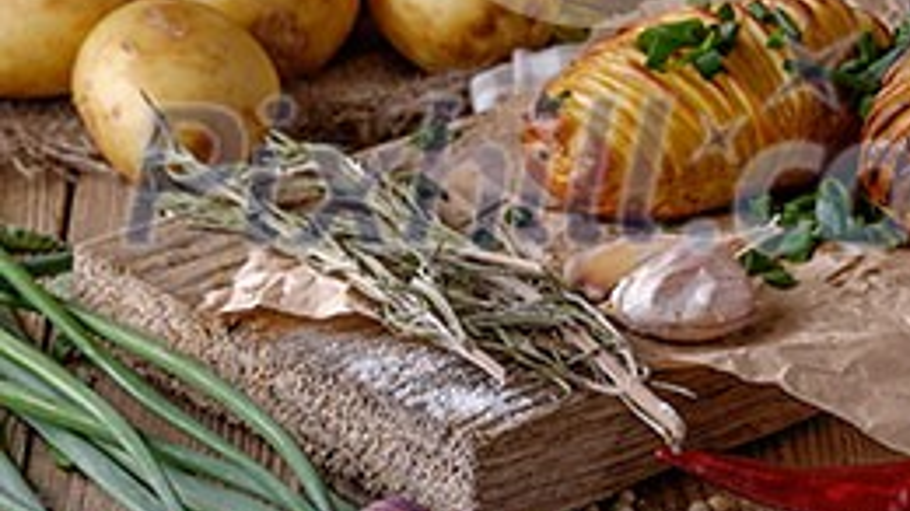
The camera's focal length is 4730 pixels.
(1) To pick up the hasselback potato at (x=698, y=103), how wide is it across?
Solution: 0.045 m
(2) What is the length of the hasselback potato at (x=698, y=103) at its widest or tallest, whichever is longer?
Solution: 0.085 m
(3) Length of the straight line joining the hasselback potato at (x=698, y=103) and the thyme sprig at (x=414, y=267)?
Solution: 0.084 m
(4) What is the distance between the camera and the hasselback potato at (x=698, y=103)?
Solution: 1.062 m
